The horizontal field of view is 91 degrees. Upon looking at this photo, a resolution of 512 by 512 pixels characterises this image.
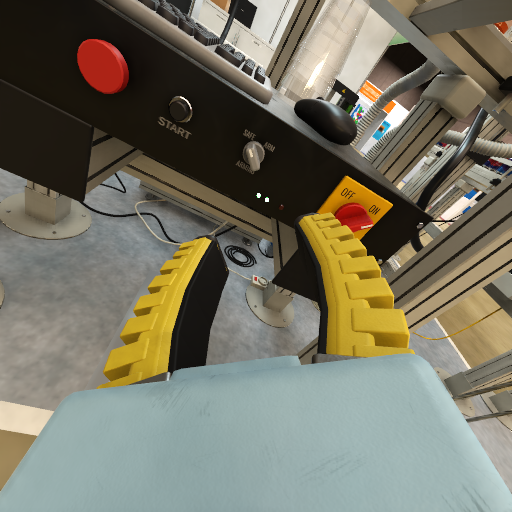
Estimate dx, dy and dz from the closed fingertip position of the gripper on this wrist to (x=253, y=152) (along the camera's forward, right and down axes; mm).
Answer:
(88, -4, -93)

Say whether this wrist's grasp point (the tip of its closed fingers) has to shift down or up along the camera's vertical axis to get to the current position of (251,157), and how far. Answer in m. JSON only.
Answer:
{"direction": "up", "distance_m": 0.089}

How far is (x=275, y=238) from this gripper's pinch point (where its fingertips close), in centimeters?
30.4

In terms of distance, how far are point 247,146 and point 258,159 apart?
0.051 feet

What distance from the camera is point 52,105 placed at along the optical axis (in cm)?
23.3

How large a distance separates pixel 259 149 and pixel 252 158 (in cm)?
2.0

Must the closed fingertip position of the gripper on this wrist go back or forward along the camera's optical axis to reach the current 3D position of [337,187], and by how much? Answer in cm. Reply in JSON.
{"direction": "forward", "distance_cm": 13.2}

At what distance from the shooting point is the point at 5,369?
1.748 feet

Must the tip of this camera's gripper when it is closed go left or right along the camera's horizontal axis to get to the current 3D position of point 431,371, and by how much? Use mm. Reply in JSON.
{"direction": "right", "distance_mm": 28}

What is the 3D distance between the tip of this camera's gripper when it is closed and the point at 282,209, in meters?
0.162

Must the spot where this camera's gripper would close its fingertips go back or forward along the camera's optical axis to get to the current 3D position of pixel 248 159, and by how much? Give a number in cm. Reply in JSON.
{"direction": "forward", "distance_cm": 9.3}

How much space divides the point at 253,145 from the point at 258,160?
0.046ft

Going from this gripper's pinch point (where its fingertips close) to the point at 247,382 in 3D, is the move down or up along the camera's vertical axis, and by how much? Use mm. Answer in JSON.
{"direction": "down", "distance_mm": 27}

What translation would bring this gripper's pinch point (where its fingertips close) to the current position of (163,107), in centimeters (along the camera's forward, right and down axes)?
(9.2, -8.8, -13.6)

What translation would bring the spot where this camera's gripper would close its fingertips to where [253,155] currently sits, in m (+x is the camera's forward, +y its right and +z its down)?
(0.090, -0.004, -0.091)

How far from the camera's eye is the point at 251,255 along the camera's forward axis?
1.301 m

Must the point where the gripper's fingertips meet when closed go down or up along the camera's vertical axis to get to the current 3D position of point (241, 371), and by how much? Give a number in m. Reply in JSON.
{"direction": "down", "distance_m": 0.029}

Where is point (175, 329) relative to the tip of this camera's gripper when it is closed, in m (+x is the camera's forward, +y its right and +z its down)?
(-0.056, -0.029, 0.028)

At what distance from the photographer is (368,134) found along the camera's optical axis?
1526.7 centimetres

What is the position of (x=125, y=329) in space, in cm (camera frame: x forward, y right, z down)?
(8.7, -4.6, 2.6)
